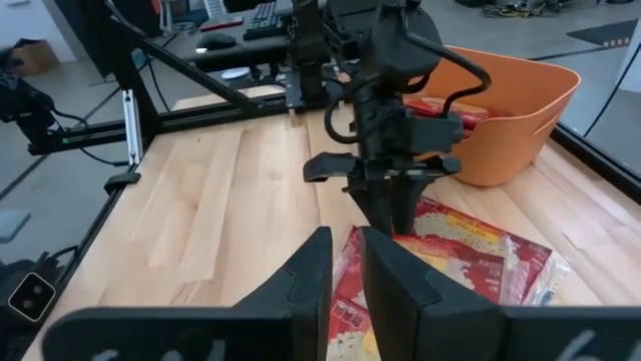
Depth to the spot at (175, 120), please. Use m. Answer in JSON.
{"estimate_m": 0.723}
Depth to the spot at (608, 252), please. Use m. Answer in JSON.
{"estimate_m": 0.350}
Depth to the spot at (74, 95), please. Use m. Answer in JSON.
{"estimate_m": 3.436}
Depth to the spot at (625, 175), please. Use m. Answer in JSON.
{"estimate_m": 0.413}
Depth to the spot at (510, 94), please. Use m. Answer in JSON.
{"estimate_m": 0.521}
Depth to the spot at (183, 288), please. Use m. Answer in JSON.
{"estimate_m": 0.386}
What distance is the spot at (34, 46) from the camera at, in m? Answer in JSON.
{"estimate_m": 3.966}
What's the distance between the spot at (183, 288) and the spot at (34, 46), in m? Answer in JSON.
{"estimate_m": 5.207}
